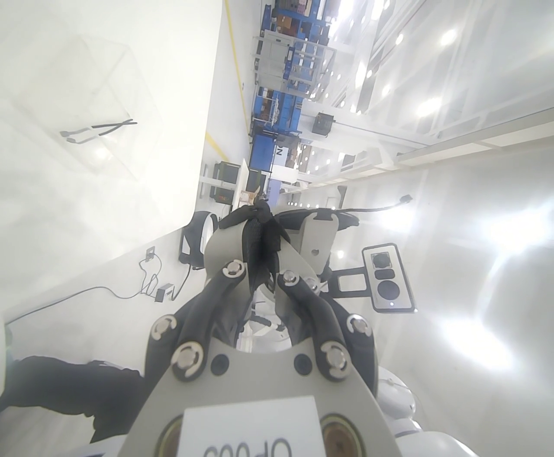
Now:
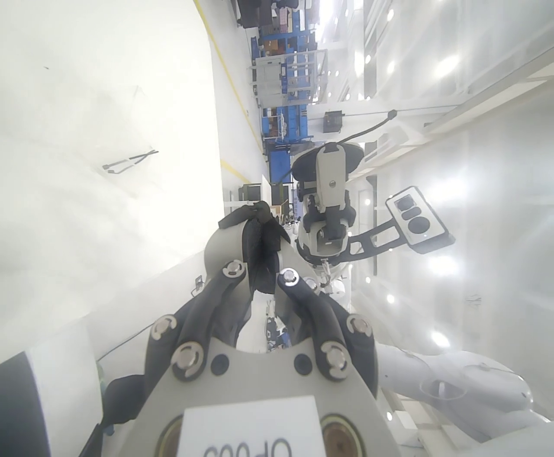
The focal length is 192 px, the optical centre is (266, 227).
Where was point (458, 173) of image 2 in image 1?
[411, 204]
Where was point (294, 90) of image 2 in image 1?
[296, 79]
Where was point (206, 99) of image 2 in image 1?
[203, 70]
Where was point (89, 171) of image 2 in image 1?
[41, 137]
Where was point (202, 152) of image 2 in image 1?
[186, 129]
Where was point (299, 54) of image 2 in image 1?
[309, 43]
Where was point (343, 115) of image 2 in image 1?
[333, 121]
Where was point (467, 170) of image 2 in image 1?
[418, 203]
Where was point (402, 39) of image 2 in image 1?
[402, 67]
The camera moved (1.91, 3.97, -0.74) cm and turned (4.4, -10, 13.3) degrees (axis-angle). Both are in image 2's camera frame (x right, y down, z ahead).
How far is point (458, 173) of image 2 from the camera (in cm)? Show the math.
Match in image 1: (411, 204)
Lens distortion: small
With the camera's turn undone = (411, 204) rotated by (-4.4, 10, -13.3) degrees = (460, 174)
Disparity in x = 460 - 458 = 2 px, too small to triangulate
Depth ≈ 393.6 cm
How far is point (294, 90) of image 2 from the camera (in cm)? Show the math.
Match in image 1: (296, 79)
Lens distortion: small
With the camera's turn undone = (296, 79) rotated by (-4.4, 10, -13.3) degrees = (296, 91)
Disparity in x = 296 - 294 = 2 px, too small to triangulate
Depth ≈ 467.0 cm
